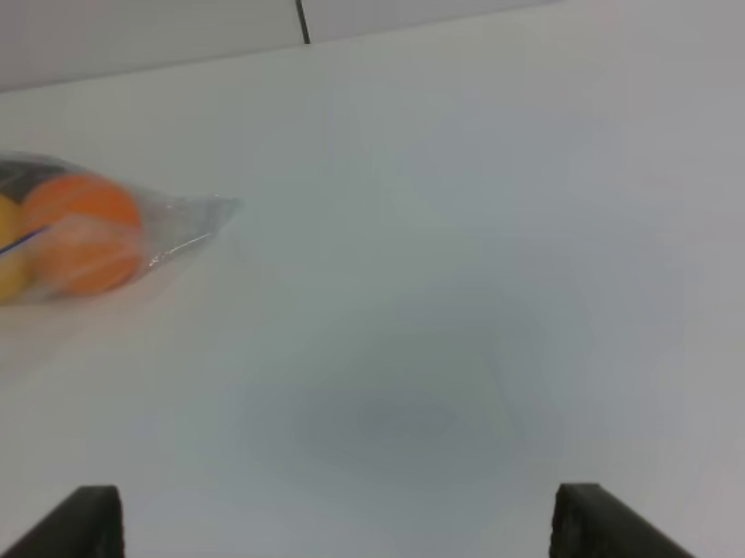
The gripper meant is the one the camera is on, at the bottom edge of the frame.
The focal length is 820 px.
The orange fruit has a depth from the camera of fifty-one centimetres.
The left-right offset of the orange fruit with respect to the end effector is fourteen centimetres to the left.
